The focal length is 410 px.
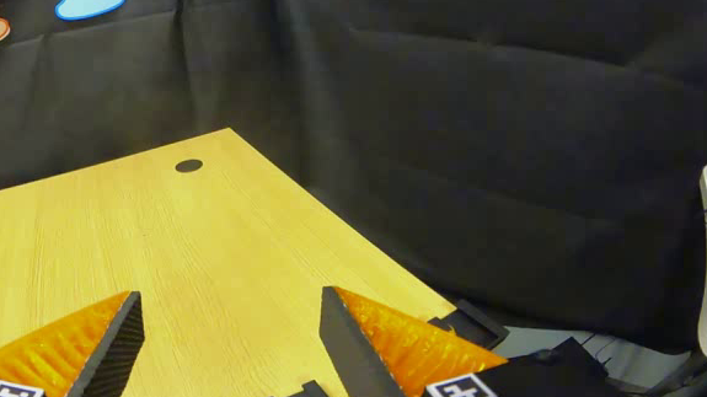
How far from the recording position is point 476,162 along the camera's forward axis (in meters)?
0.847

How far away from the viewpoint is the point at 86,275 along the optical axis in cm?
44.9

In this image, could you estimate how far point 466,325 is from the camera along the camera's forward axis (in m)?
0.396

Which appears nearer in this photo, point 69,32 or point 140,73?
point 69,32

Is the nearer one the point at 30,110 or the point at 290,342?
the point at 290,342

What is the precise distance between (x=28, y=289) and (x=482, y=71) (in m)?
0.870

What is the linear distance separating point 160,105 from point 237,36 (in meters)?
0.273

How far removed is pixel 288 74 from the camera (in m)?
1.027

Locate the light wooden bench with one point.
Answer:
(132, 243)

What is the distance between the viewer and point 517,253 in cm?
88.8

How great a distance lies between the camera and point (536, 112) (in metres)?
0.710

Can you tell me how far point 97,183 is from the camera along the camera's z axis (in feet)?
2.181

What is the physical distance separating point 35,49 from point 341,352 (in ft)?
2.738

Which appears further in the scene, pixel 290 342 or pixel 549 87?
pixel 549 87

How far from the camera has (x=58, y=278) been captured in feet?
1.428

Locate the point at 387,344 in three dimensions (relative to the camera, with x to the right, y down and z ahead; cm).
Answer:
(1.4, 5.0, 11.8)

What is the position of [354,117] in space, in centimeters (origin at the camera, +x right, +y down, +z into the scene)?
(0.9, -22.2, 97.6)

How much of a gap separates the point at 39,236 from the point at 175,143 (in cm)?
42.0
